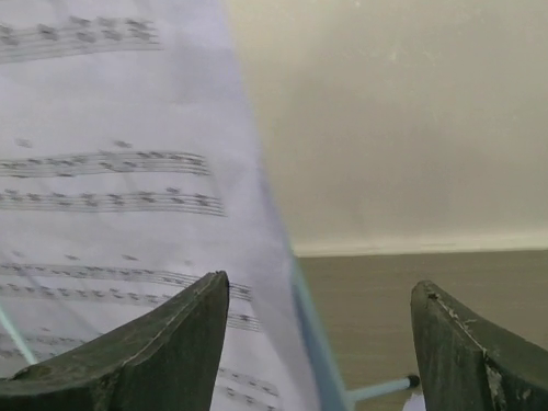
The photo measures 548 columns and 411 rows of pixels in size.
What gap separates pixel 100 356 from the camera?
0.080m

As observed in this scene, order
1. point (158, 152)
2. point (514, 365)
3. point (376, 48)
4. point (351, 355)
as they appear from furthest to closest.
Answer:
point (351, 355) → point (376, 48) → point (158, 152) → point (514, 365)

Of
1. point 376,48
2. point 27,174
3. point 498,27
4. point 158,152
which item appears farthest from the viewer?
point 376,48

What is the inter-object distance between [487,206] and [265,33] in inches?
17.29

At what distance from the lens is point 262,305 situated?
16.0cm

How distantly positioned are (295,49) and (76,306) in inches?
20.65

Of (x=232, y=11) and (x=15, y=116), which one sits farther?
(x=232, y=11)

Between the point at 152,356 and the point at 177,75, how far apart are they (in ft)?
0.213

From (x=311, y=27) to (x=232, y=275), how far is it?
531 millimetres

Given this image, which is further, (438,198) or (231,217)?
(438,198)

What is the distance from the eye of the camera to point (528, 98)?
0.593 metres

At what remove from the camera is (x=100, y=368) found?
72 mm

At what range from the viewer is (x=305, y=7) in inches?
23.68

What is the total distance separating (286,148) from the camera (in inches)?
30.90

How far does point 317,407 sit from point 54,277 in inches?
4.50

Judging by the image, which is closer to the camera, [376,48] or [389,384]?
[376,48]

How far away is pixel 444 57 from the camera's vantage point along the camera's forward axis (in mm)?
590

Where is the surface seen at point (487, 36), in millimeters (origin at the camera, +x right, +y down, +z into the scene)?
(259, -205, 556)

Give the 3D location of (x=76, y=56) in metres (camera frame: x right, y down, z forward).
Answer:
(-0.047, -0.036, 0.121)

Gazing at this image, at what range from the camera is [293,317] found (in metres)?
0.157

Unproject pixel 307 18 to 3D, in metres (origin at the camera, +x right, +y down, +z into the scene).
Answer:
(0.044, -0.238, 0.611)

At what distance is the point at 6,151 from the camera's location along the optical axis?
15.1 centimetres

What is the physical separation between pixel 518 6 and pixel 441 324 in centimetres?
54.9
